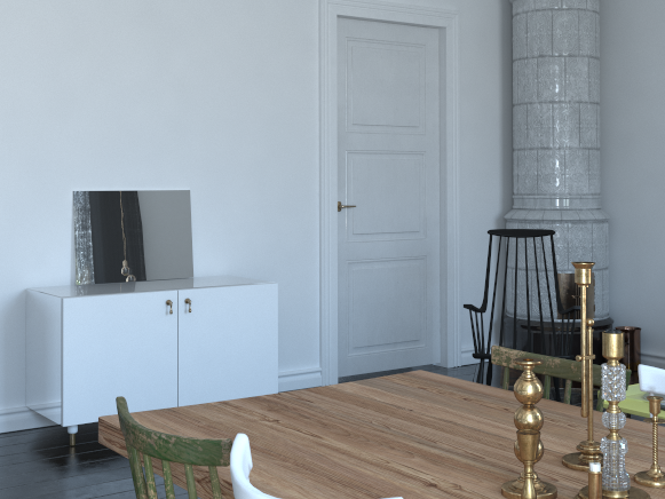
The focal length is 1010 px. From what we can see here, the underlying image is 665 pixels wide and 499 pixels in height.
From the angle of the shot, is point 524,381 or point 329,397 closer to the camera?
point 524,381

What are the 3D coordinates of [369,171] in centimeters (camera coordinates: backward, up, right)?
(-664, 52, 24)

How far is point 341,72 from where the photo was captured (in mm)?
6469

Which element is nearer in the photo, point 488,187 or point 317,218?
point 317,218

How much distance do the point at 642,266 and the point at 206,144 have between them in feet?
10.3

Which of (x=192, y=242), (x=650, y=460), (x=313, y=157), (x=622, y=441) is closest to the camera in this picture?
(x=622, y=441)

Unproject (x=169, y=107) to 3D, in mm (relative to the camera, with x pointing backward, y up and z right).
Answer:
(-5739, 817, -930)

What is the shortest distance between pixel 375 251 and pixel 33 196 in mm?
2330

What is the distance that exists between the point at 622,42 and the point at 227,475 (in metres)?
5.75

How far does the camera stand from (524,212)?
6.90 metres

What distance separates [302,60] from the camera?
623 centimetres

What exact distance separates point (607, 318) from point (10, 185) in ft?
13.2

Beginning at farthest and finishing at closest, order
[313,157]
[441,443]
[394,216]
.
[394,216] → [313,157] → [441,443]

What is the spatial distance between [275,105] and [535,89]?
188 cm

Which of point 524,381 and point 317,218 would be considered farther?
point 317,218

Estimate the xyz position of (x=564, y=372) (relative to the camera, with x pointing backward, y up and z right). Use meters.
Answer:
(-2.68, -0.32, 0.61)

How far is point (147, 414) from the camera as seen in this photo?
2516 mm

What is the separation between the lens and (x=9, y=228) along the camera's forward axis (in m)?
5.27

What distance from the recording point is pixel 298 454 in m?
2.15

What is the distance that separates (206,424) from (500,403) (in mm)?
752

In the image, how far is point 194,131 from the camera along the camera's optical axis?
583cm

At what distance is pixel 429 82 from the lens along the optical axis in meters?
6.89

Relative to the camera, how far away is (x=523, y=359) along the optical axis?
1.89 m
